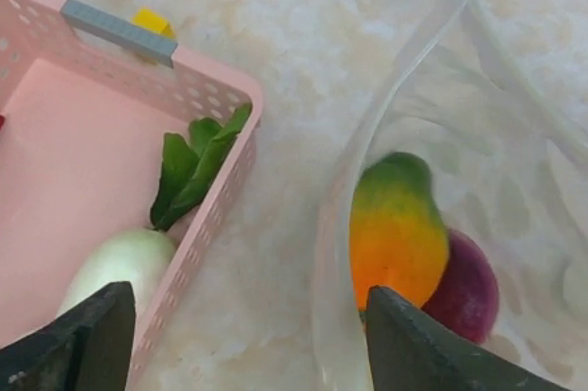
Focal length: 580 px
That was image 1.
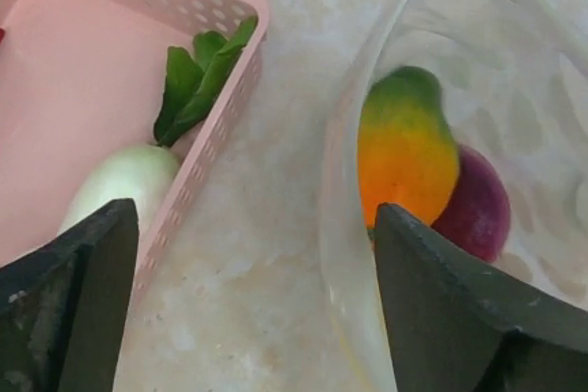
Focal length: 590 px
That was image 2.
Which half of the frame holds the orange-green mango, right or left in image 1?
right
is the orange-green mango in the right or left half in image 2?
right
